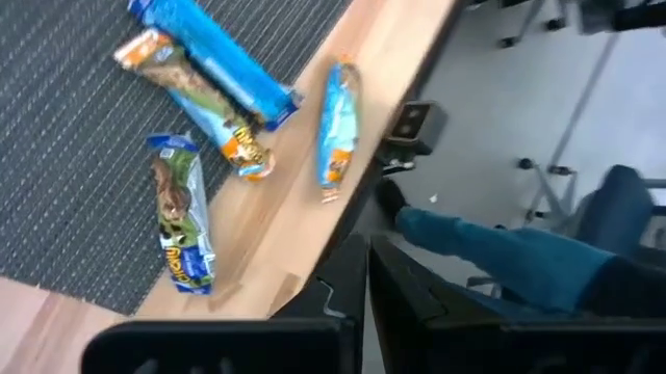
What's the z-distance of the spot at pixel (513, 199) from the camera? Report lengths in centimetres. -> 176.7
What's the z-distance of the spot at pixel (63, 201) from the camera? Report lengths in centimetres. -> 22.7
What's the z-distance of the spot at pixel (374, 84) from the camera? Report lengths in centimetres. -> 33.1
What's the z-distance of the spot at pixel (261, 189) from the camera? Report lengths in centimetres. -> 29.3
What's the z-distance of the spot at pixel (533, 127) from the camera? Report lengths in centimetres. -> 174.2
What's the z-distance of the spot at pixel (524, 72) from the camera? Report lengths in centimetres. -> 163.4
